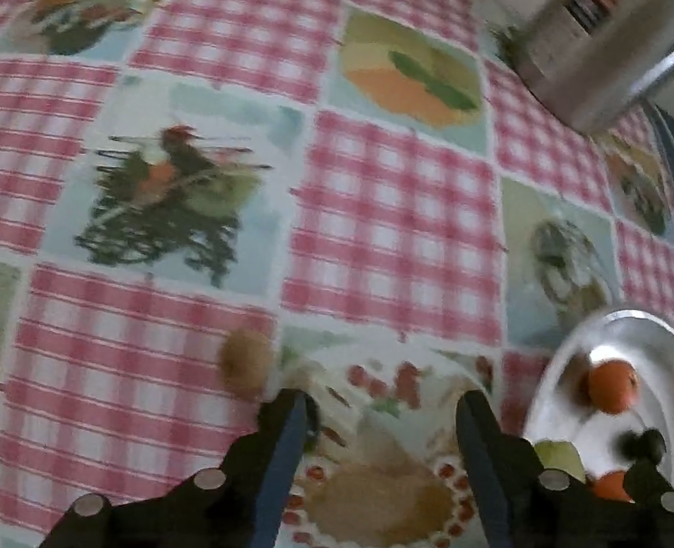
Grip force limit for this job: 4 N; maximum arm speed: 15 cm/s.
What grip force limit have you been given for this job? 4 N
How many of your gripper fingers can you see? Two gripper fingers are visible.
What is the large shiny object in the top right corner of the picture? A metal container
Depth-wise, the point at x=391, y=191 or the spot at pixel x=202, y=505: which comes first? the spot at pixel x=202, y=505
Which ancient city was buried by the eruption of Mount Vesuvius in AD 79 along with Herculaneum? Pompeii
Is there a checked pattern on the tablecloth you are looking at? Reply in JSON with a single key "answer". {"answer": "yes"}
